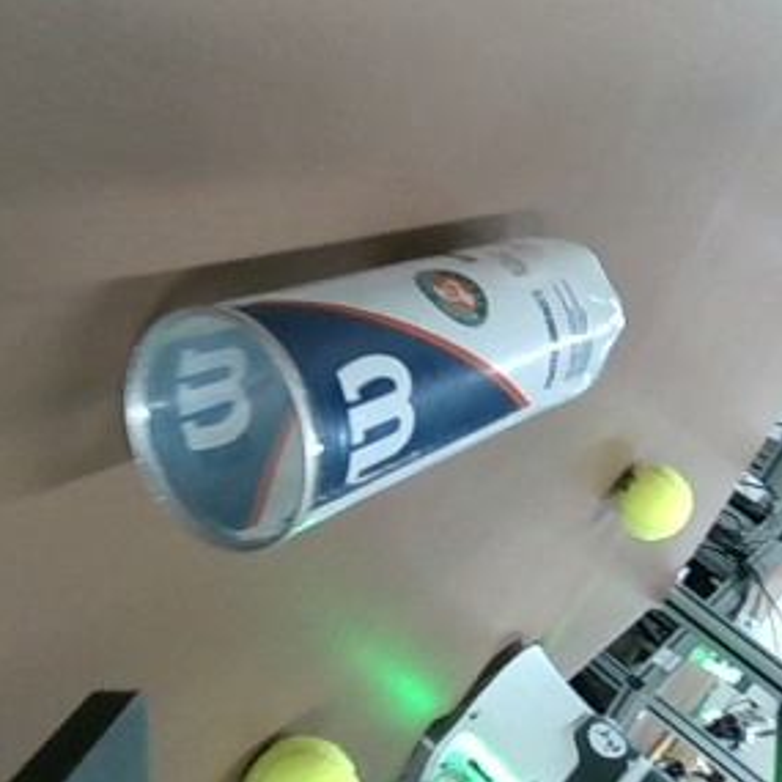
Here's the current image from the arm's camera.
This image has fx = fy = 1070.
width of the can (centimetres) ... 7
